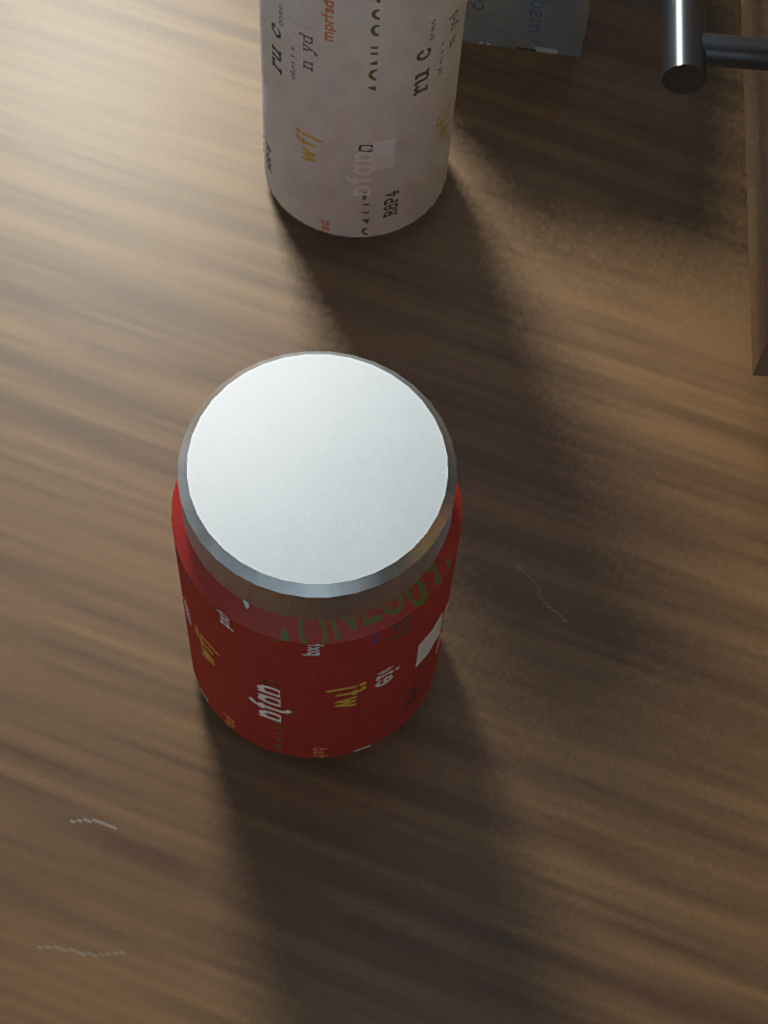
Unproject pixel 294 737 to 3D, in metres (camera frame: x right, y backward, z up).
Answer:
(-0.021, -0.420, -0.053)

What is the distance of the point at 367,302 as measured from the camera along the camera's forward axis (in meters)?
0.500

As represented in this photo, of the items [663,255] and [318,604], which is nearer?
[318,604]

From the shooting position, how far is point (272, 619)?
1.206 ft

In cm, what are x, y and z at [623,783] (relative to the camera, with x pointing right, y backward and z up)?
(5.9, -43.9, -6.7)

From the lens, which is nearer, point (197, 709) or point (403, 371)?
point (197, 709)

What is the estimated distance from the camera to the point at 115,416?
1.575 feet

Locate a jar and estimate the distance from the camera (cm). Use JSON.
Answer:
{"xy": [316, 550], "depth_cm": 35.6}

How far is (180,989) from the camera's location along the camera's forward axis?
0.412m

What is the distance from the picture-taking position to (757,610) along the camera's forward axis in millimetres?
462

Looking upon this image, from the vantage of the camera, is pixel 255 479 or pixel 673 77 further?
pixel 673 77

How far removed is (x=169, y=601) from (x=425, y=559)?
114 millimetres

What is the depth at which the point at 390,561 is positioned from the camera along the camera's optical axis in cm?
35.6

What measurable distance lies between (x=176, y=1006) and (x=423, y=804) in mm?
75

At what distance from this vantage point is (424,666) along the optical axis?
415mm

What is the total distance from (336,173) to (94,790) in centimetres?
17.5

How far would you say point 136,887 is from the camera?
16.63 inches
